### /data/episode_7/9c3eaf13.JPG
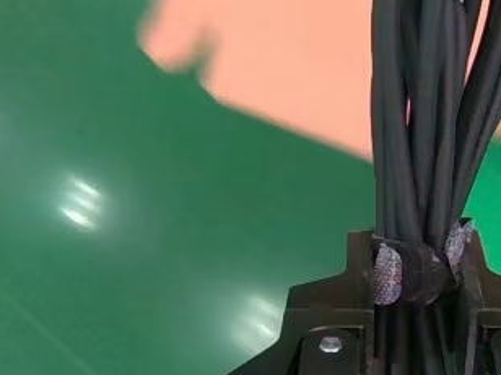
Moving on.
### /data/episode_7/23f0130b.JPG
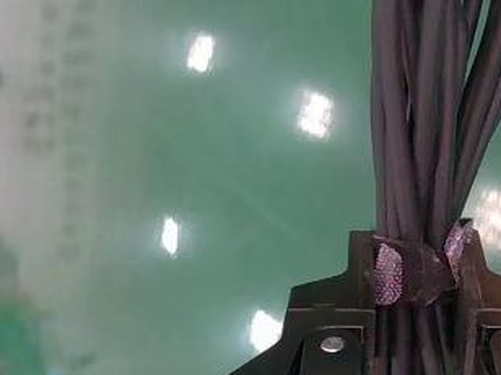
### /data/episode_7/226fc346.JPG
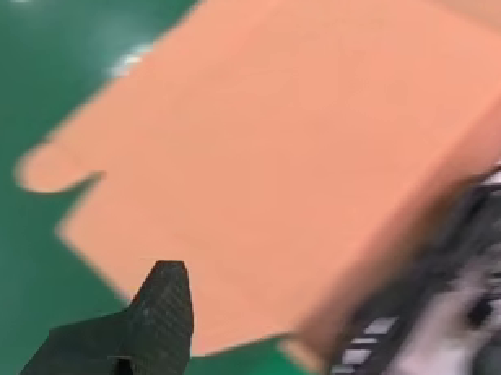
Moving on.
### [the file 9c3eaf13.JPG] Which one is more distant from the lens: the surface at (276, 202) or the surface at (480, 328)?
surface at (276, 202)

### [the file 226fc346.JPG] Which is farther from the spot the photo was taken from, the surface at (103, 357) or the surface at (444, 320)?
surface at (444, 320)

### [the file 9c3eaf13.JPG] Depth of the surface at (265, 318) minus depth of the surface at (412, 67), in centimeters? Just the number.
32.1

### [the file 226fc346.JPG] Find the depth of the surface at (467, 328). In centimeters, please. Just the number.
37.5

